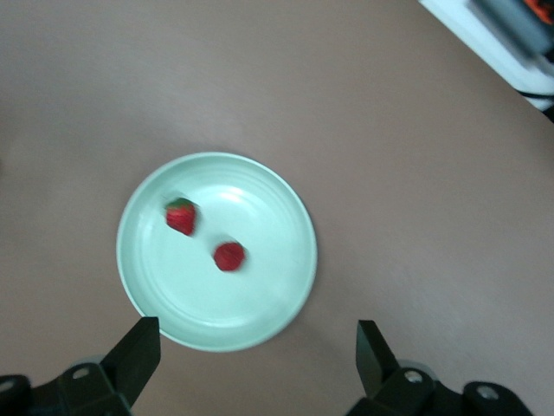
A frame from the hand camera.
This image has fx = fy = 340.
In the pointing direction, the distance still to close between the jaws and the strawberry near x=179, y=211 is 16.7 centimetres.
The lateral offset of the strawberry near x=179, y=211 from the gripper fingertips is 8.8 centimetres to the left.
Distance from the fingertips to the plate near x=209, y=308: 20.5 centimetres.
